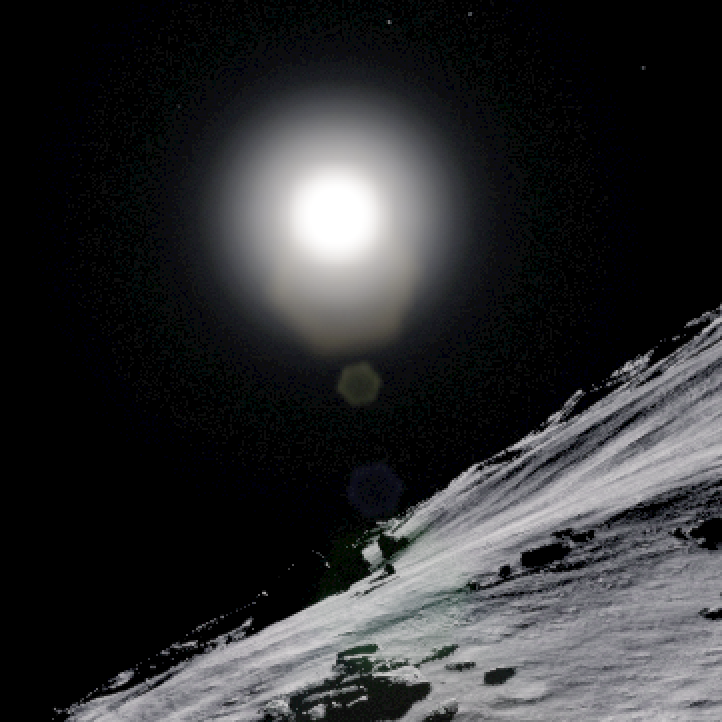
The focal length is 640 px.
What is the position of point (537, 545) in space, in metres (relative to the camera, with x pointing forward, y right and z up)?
(28.30, 8.05, -8.53)

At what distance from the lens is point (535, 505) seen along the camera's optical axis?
71983mm

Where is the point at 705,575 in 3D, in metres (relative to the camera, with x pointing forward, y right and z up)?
(16.73, 9.36, -5.89)

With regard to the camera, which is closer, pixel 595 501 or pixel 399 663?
pixel 399 663

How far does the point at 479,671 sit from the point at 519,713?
10.5ft

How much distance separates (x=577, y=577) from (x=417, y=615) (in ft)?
20.7

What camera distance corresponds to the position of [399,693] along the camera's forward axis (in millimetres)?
14309

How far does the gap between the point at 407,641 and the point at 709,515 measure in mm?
12251

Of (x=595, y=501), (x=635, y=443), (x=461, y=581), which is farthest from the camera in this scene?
(x=635, y=443)

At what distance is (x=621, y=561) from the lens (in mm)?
21037

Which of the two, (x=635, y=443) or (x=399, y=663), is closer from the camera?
(x=399, y=663)

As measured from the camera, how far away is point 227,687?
24718mm

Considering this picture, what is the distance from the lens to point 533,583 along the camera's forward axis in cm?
2203

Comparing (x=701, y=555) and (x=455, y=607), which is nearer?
(x=701, y=555)

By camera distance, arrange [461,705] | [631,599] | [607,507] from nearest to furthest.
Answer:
1. [461,705]
2. [631,599]
3. [607,507]

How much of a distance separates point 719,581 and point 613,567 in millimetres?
4952

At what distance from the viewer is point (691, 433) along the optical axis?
55131 mm

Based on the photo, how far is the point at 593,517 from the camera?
97.2 feet

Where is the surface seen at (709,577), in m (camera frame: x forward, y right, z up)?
(16.47, 9.32, -5.85)

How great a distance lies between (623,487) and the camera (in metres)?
37.4

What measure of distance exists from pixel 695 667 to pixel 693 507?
15280mm

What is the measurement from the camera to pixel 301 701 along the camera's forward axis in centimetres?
1551

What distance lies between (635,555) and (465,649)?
7.93 meters
